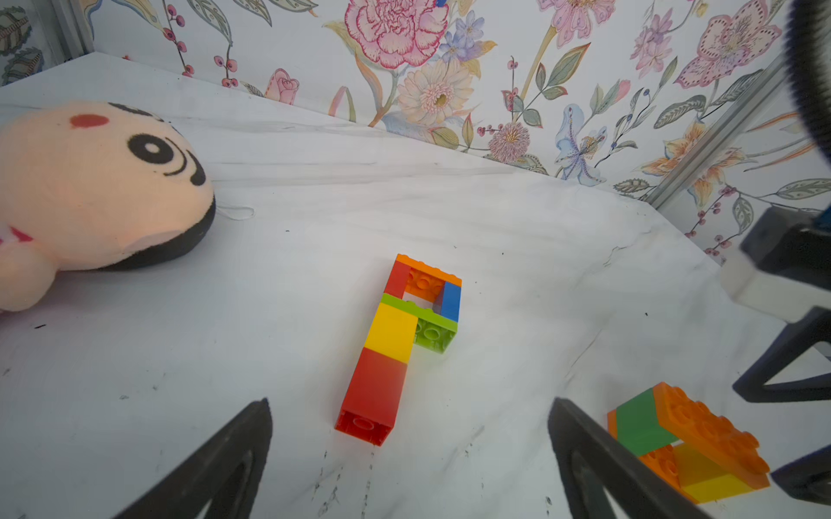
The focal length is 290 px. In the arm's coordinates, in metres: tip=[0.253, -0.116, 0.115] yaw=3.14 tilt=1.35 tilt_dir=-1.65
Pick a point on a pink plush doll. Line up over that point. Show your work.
Pink plush doll: at (108, 191)
Spot straight below the gripper: (351, 500)
Gap right in the image ≈ -0.166 m
Gap up in the image ≈ 0.105 m
Image right, in the arm's axes = (cos(yaw), sin(yaw)) = (cos(3.14), sin(3.14)) = (-1.000, 0.002)
Image up, in the arm's axes = (-sin(yaw), cos(yaw)) = (-0.002, -1.000)
Move = gap right · image right + gap up · image up = -0.166 · (-1.000, 0.002) + 0.105 · (-0.002, -1.000) = (0.166, -0.105) m
Target = tip + move = (0.253, -0.116) + (0.166, -0.105) = (0.419, -0.221) m
Length of the move = √(0.166² + (-0.105)²) = 0.196 m
Lined up already (within 0.02 m)? 0.196 ≥ 0.02, so no
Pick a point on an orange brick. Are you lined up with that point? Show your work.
Orange brick: at (705, 431)
Spot straight below the gripper: (351, 500)
Gap right in the image ≈ 0.216 m
Gap up in the image ≈ 0.033 m
Image right, in the arm's axes = (cos(yaw), sin(yaw)) = (cos(3.14), sin(3.14)) = (-1.000, 0.002)
Image up, in the arm's axes = (-sin(yaw), cos(yaw)) = (-0.002, -1.000)
Move = gap right · image right + gap up · image up = 0.216 · (-1.000, 0.002) + 0.033 · (-0.002, -1.000) = (-0.216, -0.033) m
Target = tip + move = (0.253, -0.116) + (-0.216, -0.033) = (0.037, -0.149) m
Length of the move = √((-0.216)² + (-0.033)²) = 0.219 m
Lined up (within 0.02 m)? 0.219 ≥ 0.02, so no
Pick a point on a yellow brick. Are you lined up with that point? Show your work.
Yellow brick: at (391, 337)
Spot straight below the gripper: (351, 500)
Gap right in the image ≈ 0.009 m
Gap up in the image ≈ 0.077 m
Image right, in the arm's axes = (cos(yaw), sin(yaw)) = (cos(3.14), sin(3.14)) = (-1.000, 0.002)
Image up, in the arm's axes = (-sin(yaw), cos(yaw)) = (-0.002, -1.000)
Move = gap right · image right + gap up · image up = 0.009 · (-1.000, 0.002) + 0.077 · (-0.002, -1.000) = (-0.009, -0.077) m
Target = tip + move = (0.253, -0.116) + (-0.009, -0.077) = (0.244, -0.193) m
Length of the move = √((-0.009)² + (-0.077)²) = 0.078 m
Lined up (within 0.02 m)? 0.078 ≥ 0.02, so no
